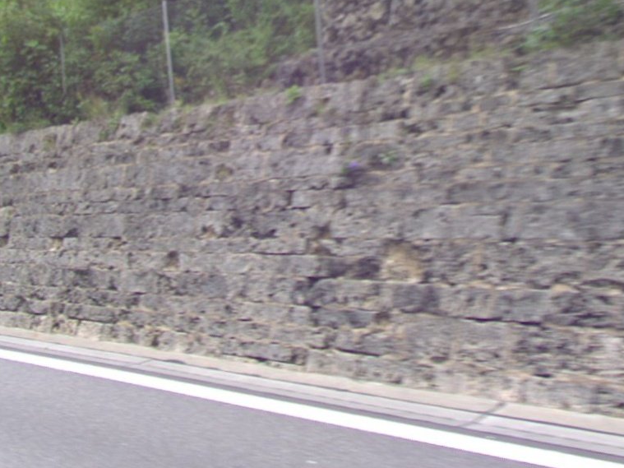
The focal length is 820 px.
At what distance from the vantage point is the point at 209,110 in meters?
9.57

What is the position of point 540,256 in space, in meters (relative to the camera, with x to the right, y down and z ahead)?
(1.78, 0.16, 6.37)

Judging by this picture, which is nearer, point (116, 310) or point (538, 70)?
point (538, 70)

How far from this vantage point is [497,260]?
6.59 meters

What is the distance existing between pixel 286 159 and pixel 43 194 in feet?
15.3

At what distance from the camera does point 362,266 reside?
752cm

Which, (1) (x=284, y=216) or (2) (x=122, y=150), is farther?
(2) (x=122, y=150)

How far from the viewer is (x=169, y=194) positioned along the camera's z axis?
380 inches

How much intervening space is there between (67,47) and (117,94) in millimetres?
1189

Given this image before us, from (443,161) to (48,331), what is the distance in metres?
5.94

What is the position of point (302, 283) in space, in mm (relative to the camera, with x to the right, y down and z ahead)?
(-91, 459, 7979)

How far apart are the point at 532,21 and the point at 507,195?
190cm

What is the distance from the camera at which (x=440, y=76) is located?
746 centimetres

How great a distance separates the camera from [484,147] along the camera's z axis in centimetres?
695

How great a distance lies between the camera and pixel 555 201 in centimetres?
641

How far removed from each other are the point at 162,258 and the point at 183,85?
9.47 ft

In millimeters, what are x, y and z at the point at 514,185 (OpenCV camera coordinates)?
(1662, -390, 6704)

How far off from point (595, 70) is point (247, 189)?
12.7 ft

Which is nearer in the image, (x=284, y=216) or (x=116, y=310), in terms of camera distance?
(x=284, y=216)

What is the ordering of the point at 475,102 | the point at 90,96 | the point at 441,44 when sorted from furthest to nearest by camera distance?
the point at 90,96 > the point at 441,44 > the point at 475,102

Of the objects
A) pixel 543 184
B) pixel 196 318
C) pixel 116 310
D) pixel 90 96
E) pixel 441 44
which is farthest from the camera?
pixel 90 96

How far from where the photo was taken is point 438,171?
7214 mm

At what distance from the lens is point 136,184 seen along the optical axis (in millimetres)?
10172
